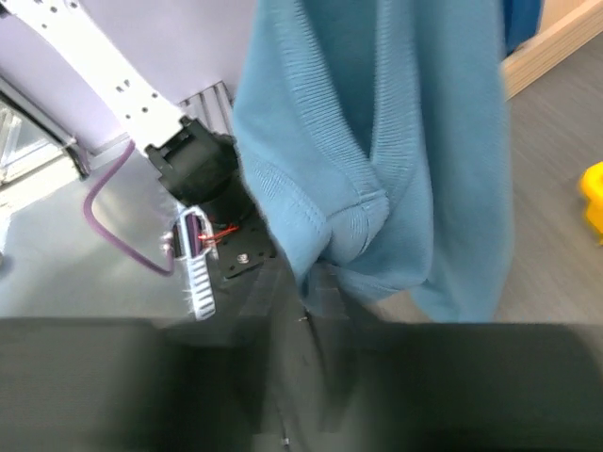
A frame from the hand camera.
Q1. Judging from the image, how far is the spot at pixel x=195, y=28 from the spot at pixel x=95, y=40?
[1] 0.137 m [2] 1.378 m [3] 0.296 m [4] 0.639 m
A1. 3

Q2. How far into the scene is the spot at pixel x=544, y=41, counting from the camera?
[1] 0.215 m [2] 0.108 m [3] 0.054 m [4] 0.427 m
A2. 4

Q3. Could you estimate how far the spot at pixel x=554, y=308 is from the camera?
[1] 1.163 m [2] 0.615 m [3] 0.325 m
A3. 3

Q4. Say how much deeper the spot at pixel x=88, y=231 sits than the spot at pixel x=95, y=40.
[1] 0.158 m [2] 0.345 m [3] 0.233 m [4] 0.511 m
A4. 3

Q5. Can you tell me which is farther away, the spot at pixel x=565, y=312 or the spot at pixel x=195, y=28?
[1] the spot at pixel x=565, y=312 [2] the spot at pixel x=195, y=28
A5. 2

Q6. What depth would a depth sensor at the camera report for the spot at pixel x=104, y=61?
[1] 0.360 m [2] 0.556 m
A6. 1

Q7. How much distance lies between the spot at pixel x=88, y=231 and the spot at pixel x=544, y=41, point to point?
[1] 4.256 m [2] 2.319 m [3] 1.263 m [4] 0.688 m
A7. 4

